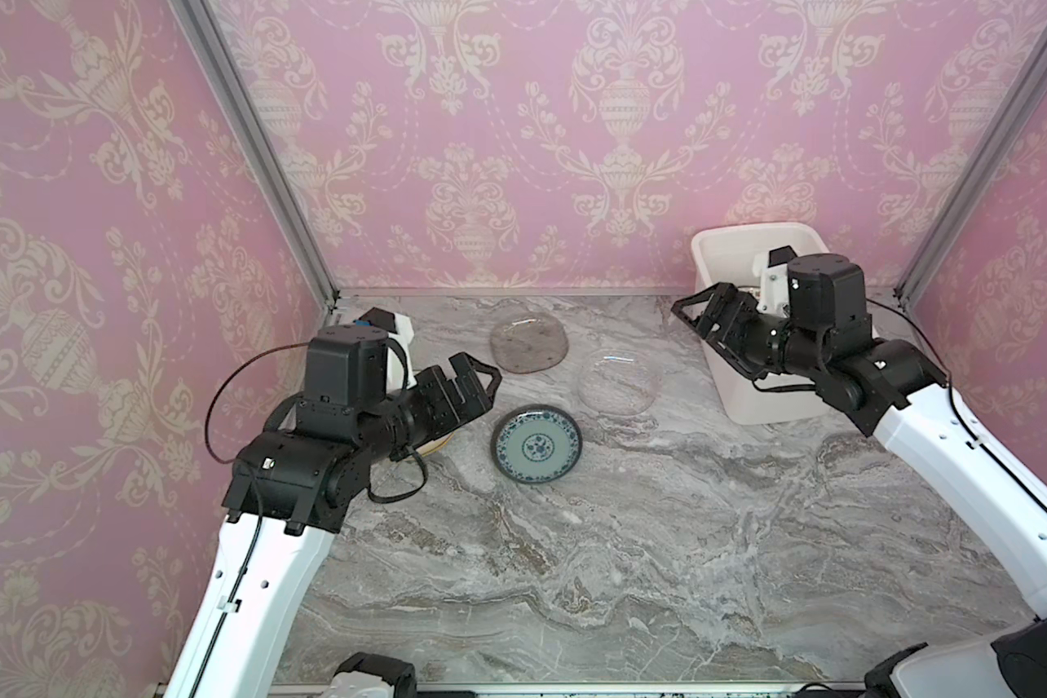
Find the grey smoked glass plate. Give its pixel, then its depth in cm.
(526, 342), 115.8 cm
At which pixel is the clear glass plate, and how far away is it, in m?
(616, 386), 1.092 m
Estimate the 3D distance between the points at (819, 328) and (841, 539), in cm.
49.1
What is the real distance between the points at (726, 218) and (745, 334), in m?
0.53
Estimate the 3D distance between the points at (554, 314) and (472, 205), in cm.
25.8
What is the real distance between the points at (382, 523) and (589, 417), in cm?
37.1
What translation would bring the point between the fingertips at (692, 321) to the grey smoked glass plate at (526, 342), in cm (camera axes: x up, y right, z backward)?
-2.1, -24.9, -39.4
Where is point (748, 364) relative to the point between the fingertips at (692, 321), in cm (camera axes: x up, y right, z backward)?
-5.3, 5.1, 7.3
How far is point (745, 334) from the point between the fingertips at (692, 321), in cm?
10.8
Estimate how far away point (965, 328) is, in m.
1.10
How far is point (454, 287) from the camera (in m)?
1.27
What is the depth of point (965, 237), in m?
1.11
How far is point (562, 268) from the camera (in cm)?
123.0
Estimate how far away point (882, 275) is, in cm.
125.9
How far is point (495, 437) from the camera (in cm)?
100.8
